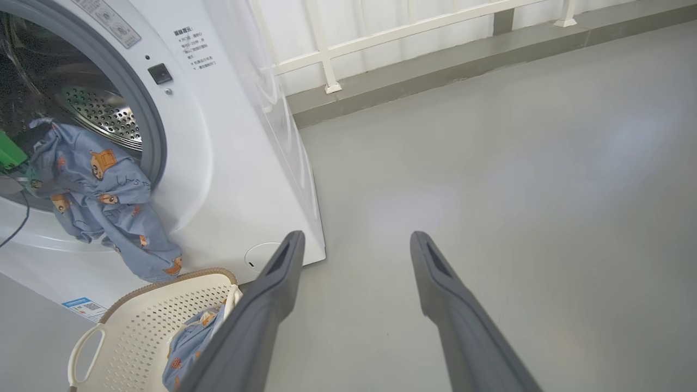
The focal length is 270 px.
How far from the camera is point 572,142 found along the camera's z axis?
693 millimetres

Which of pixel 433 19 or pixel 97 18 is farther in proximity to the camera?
pixel 433 19

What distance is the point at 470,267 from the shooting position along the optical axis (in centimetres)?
52.4

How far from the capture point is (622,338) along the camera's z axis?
1.235 ft

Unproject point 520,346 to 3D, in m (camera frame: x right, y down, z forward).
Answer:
(0.268, 0.238, 0.407)

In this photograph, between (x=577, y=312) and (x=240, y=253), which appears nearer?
(x=577, y=312)

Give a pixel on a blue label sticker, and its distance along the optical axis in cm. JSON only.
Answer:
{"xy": [84, 307], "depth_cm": 54.4}

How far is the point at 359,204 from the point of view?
0.726 meters

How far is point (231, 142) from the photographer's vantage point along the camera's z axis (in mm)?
386

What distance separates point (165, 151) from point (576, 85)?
3.891ft

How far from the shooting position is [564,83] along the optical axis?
904mm

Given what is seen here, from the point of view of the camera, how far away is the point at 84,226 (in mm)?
399

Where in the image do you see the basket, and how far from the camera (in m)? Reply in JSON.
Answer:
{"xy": [141, 315], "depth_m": 0.525}

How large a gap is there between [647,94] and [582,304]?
0.780 m

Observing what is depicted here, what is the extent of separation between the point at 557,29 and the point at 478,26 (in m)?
0.318

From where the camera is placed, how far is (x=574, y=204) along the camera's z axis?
56.1 centimetres

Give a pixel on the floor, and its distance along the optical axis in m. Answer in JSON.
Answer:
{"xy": [517, 163], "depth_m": 0.692}

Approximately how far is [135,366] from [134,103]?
0.498 m

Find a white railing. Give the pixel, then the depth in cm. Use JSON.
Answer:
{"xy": [381, 38], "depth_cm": 105.9}

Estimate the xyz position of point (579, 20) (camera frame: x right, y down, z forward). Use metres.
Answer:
(1.015, -0.758, 1.122)

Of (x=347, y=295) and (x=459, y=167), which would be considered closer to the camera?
(x=347, y=295)
